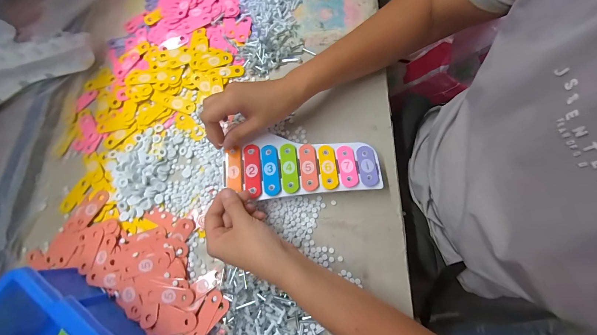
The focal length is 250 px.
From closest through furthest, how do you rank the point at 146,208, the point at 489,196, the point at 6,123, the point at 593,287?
the point at 593,287 < the point at 489,196 < the point at 146,208 < the point at 6,123

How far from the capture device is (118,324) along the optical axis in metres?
0.334

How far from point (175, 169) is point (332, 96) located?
0.291 m

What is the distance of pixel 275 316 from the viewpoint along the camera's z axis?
339mm

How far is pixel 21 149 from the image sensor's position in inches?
16.96

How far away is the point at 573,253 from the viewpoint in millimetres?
212

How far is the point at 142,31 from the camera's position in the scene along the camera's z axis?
511 millimetres

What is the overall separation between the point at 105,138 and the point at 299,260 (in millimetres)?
413

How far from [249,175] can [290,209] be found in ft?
0.260

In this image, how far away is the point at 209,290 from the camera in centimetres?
36.7

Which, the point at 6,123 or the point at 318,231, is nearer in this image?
the point at 318,231

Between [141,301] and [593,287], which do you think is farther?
[141,301]

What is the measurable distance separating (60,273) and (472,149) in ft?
1.895

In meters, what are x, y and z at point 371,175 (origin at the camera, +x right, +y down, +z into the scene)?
(0.102, 0.012, 0.354)

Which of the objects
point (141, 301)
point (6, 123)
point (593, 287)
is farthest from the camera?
point (6, 123)

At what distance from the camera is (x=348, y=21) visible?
480 millimetres

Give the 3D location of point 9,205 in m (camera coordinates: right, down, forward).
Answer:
(-0.462, 0.061, 0.406)

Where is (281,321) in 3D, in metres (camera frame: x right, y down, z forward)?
(-0.023, 0.209, 0.344)

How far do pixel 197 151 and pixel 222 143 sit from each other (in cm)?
9.5

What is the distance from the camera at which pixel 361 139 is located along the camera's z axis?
41.3 centimetres

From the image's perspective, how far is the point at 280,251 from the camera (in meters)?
0.287

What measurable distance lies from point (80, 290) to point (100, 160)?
0.692 feet

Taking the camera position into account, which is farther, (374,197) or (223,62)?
(223,62)
